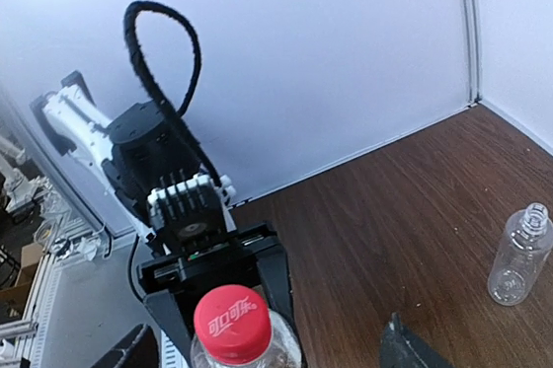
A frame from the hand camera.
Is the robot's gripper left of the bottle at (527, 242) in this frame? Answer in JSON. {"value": true}
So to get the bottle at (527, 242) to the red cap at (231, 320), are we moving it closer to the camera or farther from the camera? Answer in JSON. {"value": "closer"}
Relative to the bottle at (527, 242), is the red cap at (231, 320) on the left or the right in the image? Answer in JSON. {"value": "left"}
